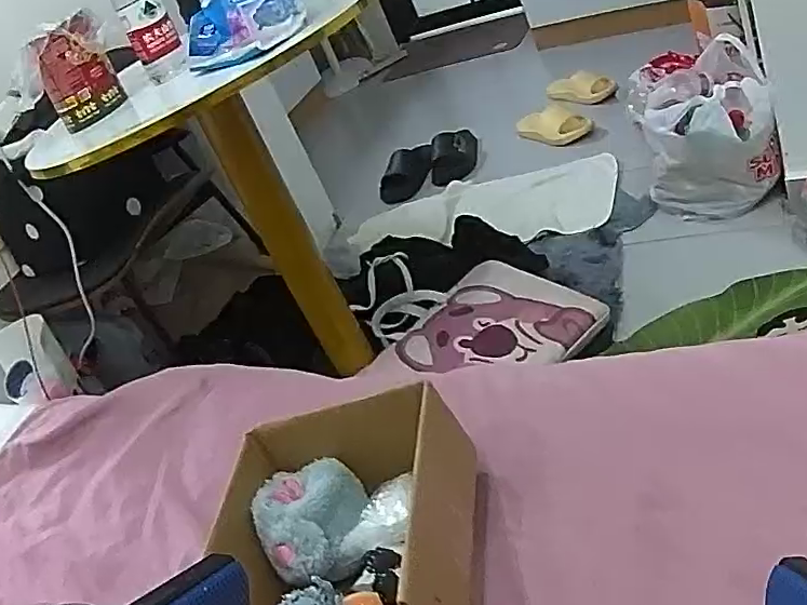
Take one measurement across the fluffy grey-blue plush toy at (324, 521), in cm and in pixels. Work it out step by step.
True size ≈ 7.3 cm
Edges: (261, 543), (366, 507)
Size in the image = sqrt((366 - 261)^2 + (543 - 507)^2) = 111 px
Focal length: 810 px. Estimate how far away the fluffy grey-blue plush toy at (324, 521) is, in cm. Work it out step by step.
Depth = focal length * true size / size in the image = 810 * 7.3 / 111 = 53.3 cm
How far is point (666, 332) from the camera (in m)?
1.281
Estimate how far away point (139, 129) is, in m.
0.767
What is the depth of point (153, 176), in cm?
142.5
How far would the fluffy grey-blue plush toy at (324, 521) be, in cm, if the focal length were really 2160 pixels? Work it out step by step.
Depth = focal length * true size / size in the image = 2160 * 7.3 / 111 = 142.1 cm
